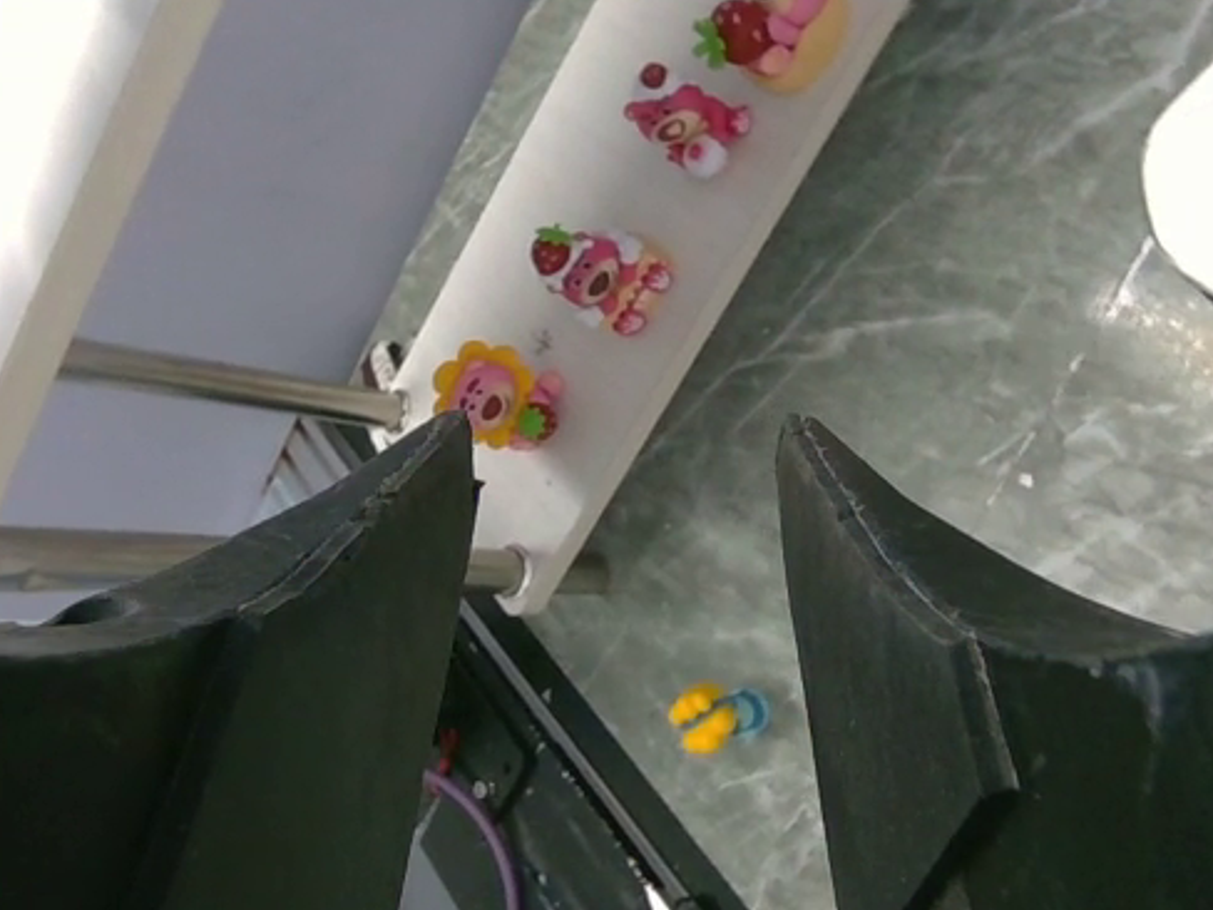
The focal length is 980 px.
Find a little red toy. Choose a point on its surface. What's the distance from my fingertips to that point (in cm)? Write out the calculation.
Where the fingertips would meet: pixel (621, 436), depth ≈ 14.9 cm
Little red toy: pixel (674, 115), depth ≈ 47.4 cm
Forward = object depth − fingertip depth = 47.4 − 14.9 = 32.5 cm
Right of the fingertips ≈ 1.4 cm
Down from the fingertips ≈ -11.5 cm
Total distance = √(forward² + right² + down²) = √(32.5² + 1.4² + (-11.5)²) = 34.5 cm
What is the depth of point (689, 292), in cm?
50.5
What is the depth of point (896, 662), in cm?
7.3
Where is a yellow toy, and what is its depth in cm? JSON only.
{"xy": [714, 717], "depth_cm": 46.8}
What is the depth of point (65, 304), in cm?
30.8
